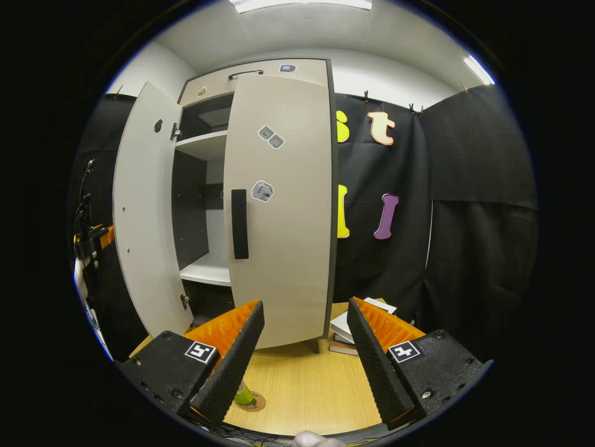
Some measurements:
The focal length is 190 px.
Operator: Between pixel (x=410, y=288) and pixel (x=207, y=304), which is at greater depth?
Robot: pixel (x=410, y=288)
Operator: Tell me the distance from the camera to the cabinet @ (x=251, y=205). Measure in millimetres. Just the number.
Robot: 399
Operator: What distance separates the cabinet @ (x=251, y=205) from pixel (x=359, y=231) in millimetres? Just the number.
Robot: 768
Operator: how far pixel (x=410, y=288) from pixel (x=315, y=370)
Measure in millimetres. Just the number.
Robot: 944
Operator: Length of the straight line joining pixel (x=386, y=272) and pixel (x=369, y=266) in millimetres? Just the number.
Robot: 136
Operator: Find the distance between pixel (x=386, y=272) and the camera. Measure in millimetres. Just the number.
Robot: 1048
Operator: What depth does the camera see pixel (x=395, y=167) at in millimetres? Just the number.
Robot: 969
